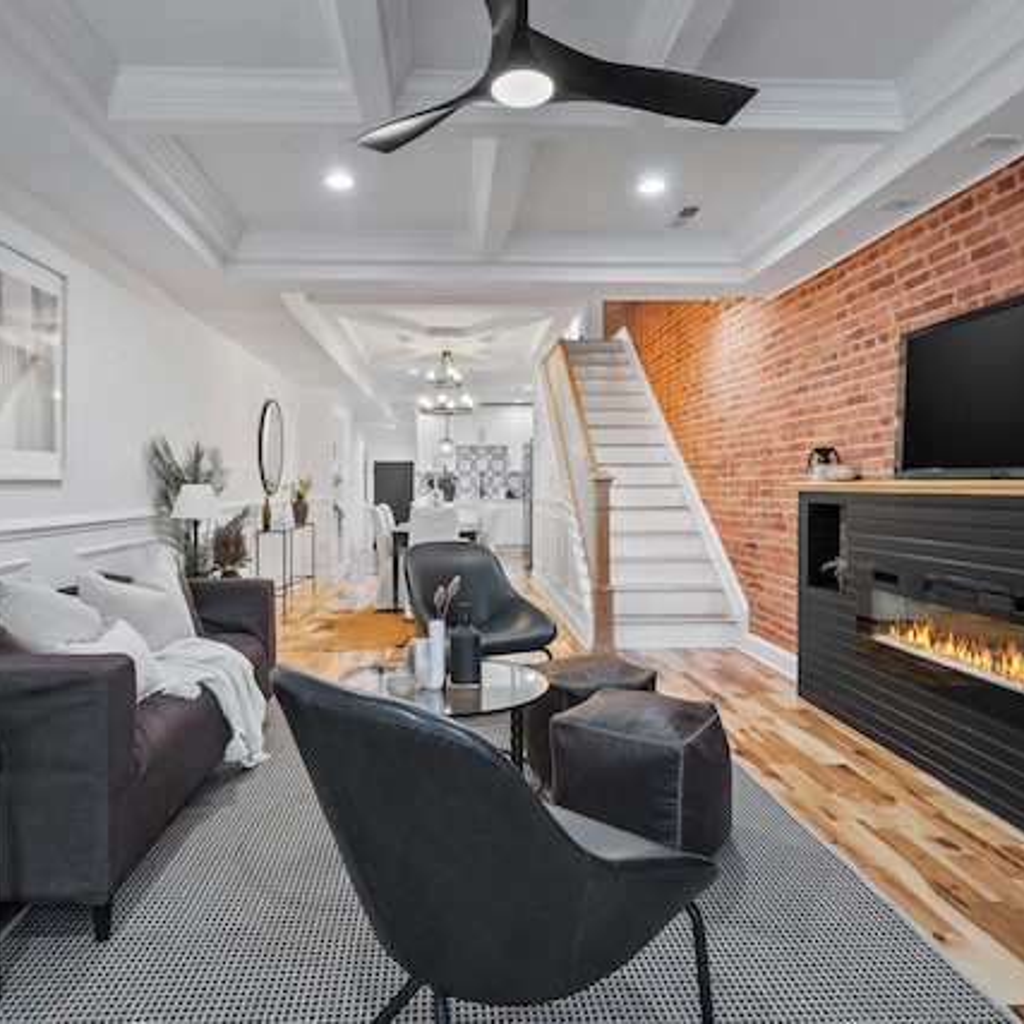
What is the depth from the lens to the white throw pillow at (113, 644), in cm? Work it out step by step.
Opposite edges: (62, 642), (154, 693)
Physical size across the view ≈ 36.1 cm
Size in pixels = √((154 - 62)² + (693 - 642)²) = 105 px
Focal length ≈ 770 px
Depth = focal length · physical size / size in pixels = 770 · 36.1 / 105 = 264.7 cm
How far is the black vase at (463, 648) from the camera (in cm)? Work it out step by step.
Opposite edges: (468, 601), (464, 685)
Physical size across the view ≈ 29.8 cm
Size in pixels = √((468 - 464)² + (685 - 601)²) = 84 px
Depth = focal length · physical size / size in pixels = 770 · 29.8 / 84 = 273.2 cm
